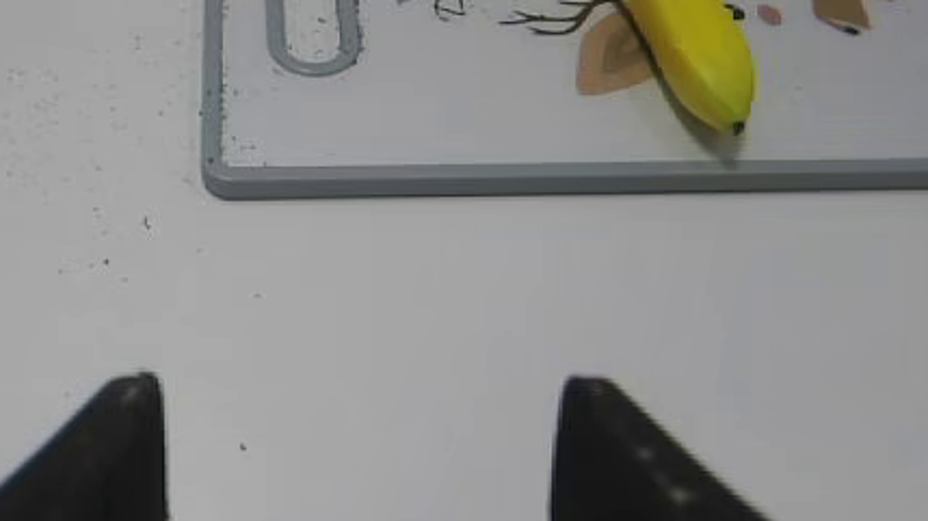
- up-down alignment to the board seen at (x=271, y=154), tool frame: down: 6.7 cm
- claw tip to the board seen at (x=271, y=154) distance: 30.5 cm
